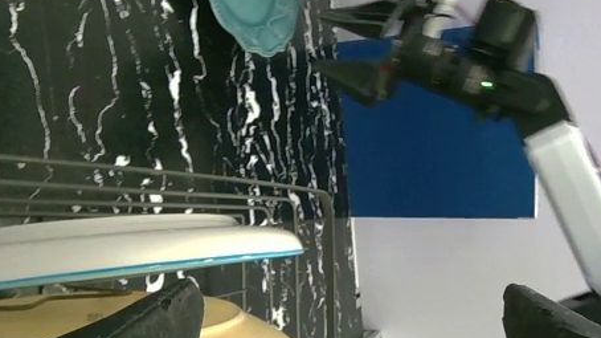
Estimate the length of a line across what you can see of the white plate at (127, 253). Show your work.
Real span ≈ 1.6 cm
Opposite edges: (114, 233), (119, 277)
Span in pixels = √((119 − 114)² + (277 − 233)²) = 44 px
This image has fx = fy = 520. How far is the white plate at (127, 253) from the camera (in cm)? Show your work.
Depth = focal length × real span / span in pixels = 520 × 1.6 / 44 = 18.9 cm
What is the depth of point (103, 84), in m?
0.396
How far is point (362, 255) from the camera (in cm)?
93.3
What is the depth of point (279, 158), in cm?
64.0
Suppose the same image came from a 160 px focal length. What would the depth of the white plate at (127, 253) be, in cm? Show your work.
Depth = focal length × real span / span in pixels = 160 × 1.6 / 44 = 5.8 cm
